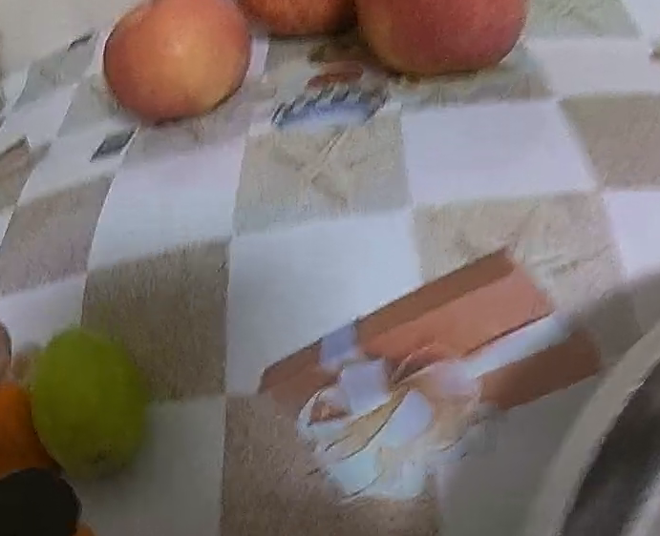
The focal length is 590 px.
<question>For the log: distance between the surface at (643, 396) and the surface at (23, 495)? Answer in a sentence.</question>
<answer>The distance of the surface at (643, 396) from the surface at (23, 495) is about 145 millimeters.</answer>
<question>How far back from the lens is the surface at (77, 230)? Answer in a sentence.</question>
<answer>From where the picture was taken, the surface at (77, 230) is about 251 millimeters away.</answer>
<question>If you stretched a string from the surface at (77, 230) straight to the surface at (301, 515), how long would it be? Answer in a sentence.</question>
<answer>Measured point to point, the surface at (77, 230) and the surface at (301, 515) are 168 millimeters apart.</answer>
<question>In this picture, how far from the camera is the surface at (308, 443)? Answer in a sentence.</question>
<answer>The photo places the surface at (308, 443) at a depth of 170 millimeters.</answer>
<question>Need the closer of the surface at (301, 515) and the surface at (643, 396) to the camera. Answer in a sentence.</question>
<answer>Of the surface at (643, 396) and the surface at (301, 515), the one nearer the lens is the surface at (643, 396).</answer>
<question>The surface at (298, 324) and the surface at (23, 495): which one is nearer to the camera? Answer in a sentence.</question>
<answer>Between the surface at (298, 324) and the surface at (23, 495), the one closer to the camera is the surface at (23, 495).</answer>
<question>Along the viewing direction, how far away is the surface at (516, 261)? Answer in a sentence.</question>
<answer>In this image, the depth of the surface at (516, 261) is roughly 183 millimeters.</answer>
